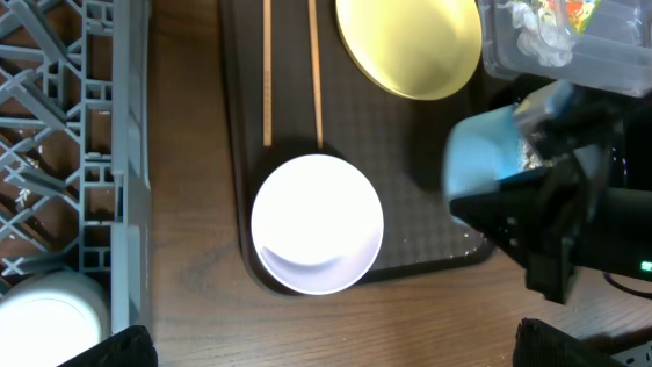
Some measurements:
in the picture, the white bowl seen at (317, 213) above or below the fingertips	Above.
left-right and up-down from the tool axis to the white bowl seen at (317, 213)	1.0cm left and 9.1cm down.
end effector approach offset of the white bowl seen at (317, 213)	25.5cm.
